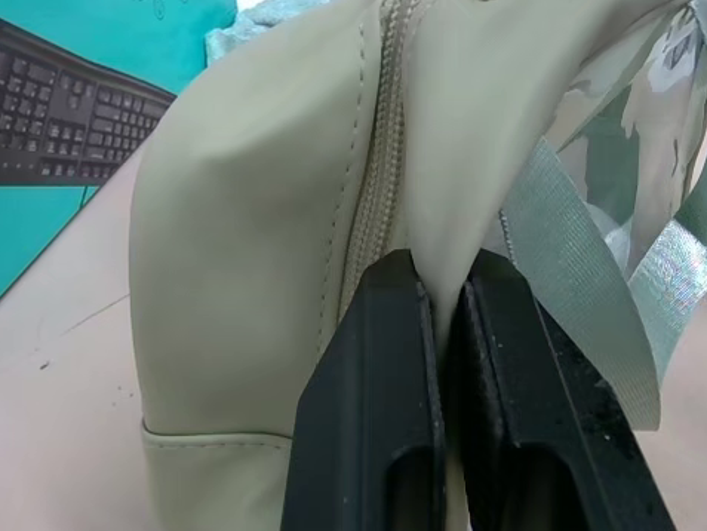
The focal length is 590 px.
Next: the surface at (150, 83) or the surface at (592, 292), which is closer to the camera? Reply in plain English. I'd say the surface at (592, 292).
I need to know if the fine-toothed zipper at (383, 131) is closer than 4.5 cm to the camera. No
ok so the surface at (230, 414) and the surface at (249, 144), which one is further away from the camera in this shot
Reply in plain English. The surface at (230, 414).
Would you say the surface at (79, 24) sits under 25 cm away from the camera? No
How far does the camera sit from the surface at (228, 332)? Reply in plain English. Depth: 11.2 cm.
